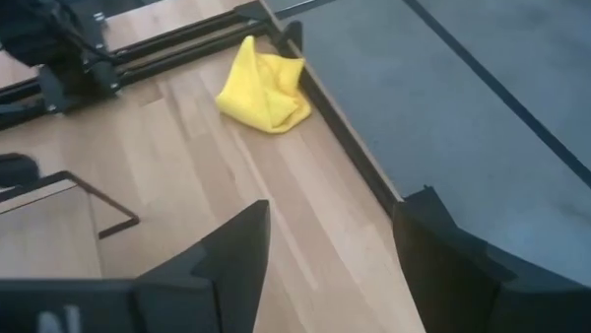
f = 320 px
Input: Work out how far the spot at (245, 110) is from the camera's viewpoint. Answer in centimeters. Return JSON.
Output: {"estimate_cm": 56.0}
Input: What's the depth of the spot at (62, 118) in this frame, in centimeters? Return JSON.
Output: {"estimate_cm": 57.7}
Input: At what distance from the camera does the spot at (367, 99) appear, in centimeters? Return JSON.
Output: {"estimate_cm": 167.5}
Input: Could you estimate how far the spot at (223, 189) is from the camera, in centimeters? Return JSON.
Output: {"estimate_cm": 52.8}
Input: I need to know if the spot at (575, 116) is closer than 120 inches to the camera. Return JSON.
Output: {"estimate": true}
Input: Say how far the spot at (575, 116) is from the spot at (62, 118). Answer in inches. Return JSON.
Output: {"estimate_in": 85.2}
